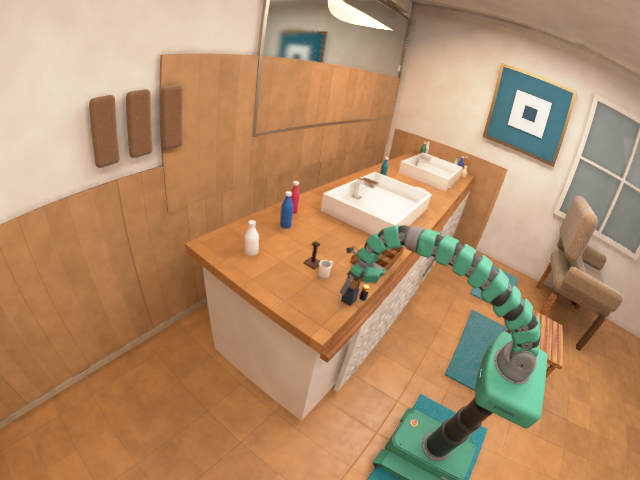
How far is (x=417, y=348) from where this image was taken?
2302 mm

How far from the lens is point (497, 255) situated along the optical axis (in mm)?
3635

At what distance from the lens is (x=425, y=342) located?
236.4 centimetres

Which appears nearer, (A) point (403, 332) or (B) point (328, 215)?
(B) point (328, 215)

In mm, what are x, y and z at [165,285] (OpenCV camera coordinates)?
(-1105, 325, 1971)

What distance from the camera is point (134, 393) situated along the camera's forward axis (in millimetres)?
1583

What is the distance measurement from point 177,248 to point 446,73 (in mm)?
3537

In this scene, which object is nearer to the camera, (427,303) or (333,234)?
(333,234)

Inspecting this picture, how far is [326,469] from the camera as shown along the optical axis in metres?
1.419

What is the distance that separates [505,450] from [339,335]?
166.4cm

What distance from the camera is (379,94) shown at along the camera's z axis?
3.277 m

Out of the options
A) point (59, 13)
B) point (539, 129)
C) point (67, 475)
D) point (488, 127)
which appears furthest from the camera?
point (488, 127)

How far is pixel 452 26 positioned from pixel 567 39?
4.697 feet

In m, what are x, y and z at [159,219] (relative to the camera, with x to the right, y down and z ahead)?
(-1.006, -0.128, 1.725)

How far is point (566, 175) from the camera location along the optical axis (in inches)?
106.98

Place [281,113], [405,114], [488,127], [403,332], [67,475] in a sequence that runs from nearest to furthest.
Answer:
[67,475]
[281,113]
[403,332]
[488,127]
[405,114]

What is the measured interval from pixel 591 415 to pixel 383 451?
2122 millimetres

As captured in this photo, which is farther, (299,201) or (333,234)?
(299,201)

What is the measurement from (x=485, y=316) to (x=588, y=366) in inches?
55.84

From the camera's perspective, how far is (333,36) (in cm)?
222.6

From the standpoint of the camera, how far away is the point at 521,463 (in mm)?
1394

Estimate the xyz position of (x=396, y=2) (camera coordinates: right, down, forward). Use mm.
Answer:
(835, -2591, 2543)

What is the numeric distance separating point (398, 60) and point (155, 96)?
310.3cm
